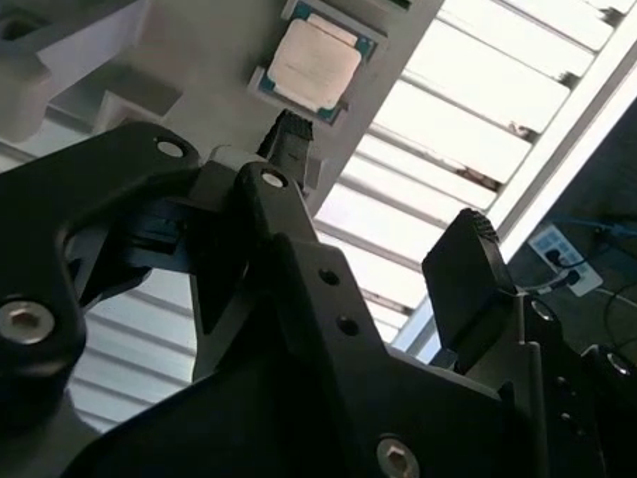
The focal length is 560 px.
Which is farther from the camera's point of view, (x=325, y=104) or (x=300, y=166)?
(x=325, y=104)

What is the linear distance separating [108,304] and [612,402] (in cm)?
40.2

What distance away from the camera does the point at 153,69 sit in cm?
32.7

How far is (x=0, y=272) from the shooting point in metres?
0.069

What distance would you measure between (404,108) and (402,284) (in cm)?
13.6

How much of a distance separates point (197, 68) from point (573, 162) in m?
0.239

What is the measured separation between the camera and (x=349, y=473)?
0.062 meters

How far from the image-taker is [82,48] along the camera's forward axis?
0.244 m

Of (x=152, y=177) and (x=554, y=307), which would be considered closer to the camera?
(x=152, y=177)

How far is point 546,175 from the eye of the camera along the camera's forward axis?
35.3cm

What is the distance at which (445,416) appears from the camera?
0.275 feet

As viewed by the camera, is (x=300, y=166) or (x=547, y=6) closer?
(x=300, y=166)

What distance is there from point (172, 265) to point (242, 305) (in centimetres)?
1.8

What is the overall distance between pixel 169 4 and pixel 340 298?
27.4 centimetres

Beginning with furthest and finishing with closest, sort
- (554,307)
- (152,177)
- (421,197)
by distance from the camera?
(554,307)
(421,197)
(152,177)

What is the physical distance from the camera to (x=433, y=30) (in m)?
0.308

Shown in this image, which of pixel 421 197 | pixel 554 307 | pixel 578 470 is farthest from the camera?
pixel 554 307

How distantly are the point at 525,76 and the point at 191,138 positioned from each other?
205mm

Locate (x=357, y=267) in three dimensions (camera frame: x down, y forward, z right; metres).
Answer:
(0.021, 0.404, 0.029)

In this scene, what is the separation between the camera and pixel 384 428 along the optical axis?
6.8 cm

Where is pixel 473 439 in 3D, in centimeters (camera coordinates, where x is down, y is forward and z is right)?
(3.0, 8.2, 2.3)

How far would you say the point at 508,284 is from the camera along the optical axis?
13.0 centimetres

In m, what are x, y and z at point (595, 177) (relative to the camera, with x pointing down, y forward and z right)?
(-0.139, 1.235, 0.632)
